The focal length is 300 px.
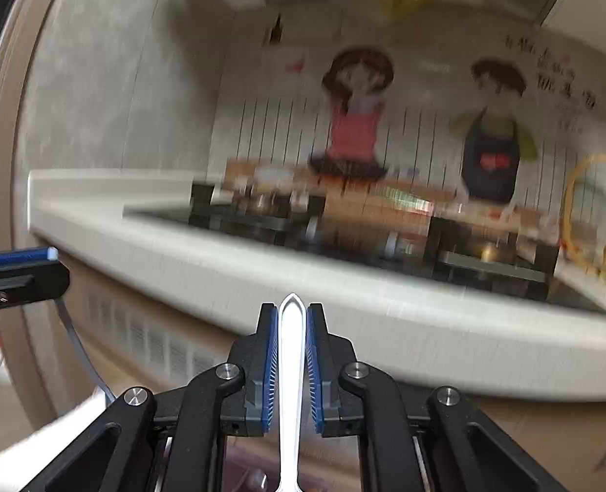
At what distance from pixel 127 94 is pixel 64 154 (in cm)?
21.4

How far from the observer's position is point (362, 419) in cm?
6.6

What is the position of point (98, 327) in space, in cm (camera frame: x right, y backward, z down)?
(-31.3, -37.6, 13.0)

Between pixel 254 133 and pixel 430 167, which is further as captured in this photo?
pixel 254 133

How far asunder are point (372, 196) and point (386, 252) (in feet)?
1.45

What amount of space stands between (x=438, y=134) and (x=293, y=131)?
0.40 meters

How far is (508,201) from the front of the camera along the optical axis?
2.067ft

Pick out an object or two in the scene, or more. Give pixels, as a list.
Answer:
- white cloth [0,479]

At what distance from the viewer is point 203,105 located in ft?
2.67

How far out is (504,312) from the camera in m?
0.21

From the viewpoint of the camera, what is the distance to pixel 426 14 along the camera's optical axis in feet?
1.98

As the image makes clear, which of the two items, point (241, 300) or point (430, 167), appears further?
point (430, 167)

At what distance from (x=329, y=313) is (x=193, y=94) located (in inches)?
31.72

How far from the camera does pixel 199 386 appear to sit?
70 mm

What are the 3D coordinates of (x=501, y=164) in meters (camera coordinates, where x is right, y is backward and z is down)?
(0.505, -0.621, -0.198)

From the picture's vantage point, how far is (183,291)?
260 mm

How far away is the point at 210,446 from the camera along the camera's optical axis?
53 millimetres
